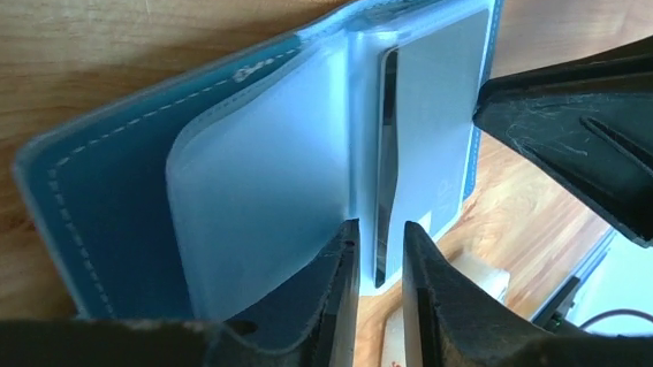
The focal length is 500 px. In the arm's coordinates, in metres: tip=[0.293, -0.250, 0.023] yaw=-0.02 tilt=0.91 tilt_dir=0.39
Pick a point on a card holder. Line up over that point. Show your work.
Card holder: pixel (190, 189)
Spot straight below the gripper: (337, 206)
Gap right in the picture ≈ -0.053 m
Gap up in the picture ≈ 0.040 m
Picture right, in the arm's axes = (cos(yaw), sin(yaw)) = (cos(-0.02), sin(-0.02)) = (1.000, -0.020)
Picture up, in the arm's axes = (-sin(yaw), cos(yaw)) = (0.020, 1.000)
Move = gap right × picture right + gap up × picture up = -0.053 × (1.000, -0.020) + 0.040 × (0.020, 1.000) = (-0.052, 0.041) m
Target = tip + move = (0.293, -0.250) + (-0.052, 0.041) = (0.241, -0.209) m
Length of the move = √((-0.052)² + 0.041²) = 0.066 m
Lined up before the move (within 0.02 m)? 0.066 ≥ 0.02, so no
